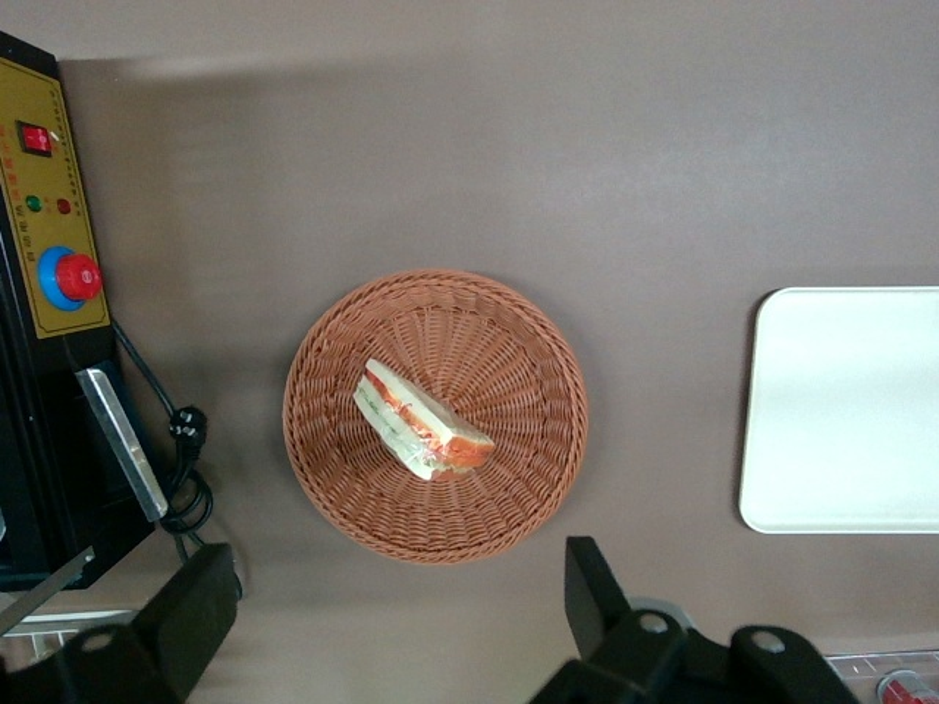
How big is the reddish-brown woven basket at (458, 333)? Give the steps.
True size ≈ 29.0 cm
Edges: (283, 416), (586, 416)
Size in the image = 586 - 283 = 303 px
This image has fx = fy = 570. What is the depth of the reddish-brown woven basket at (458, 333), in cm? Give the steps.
Depth = focal length * true size / size in the image = 570 * 29.0 / 303 = 54.6 cm
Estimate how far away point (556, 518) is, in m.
0.622
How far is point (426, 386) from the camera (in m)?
0.583
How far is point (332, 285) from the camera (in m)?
0.579
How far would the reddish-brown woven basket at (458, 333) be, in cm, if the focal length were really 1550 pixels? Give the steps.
Depth = focal length * true size / size in the image = 1550 * 29.0 / 303 = 148.3 cm
